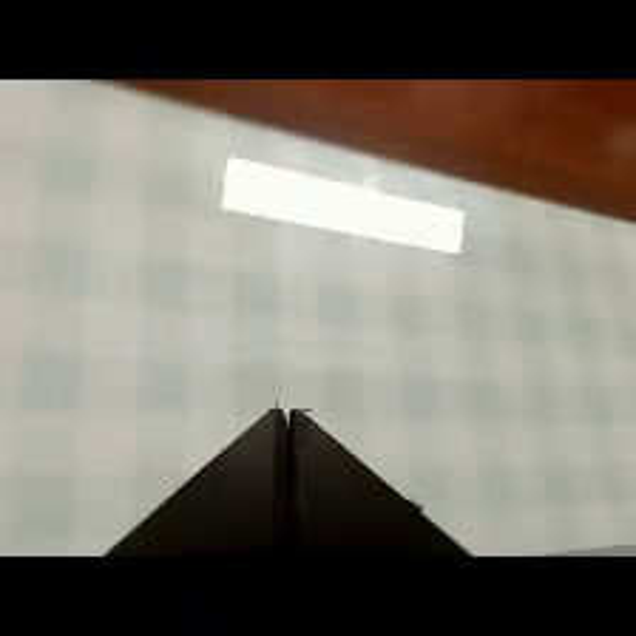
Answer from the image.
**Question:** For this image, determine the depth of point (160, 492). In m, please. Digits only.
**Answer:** 0.457

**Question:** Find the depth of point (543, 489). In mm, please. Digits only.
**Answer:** 607

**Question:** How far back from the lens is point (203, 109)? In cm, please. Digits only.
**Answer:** 56.0

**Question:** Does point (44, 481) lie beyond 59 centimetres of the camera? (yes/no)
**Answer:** no

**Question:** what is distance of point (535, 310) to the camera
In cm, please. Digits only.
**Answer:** 66.2

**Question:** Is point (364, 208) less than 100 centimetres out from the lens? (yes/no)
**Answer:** yes

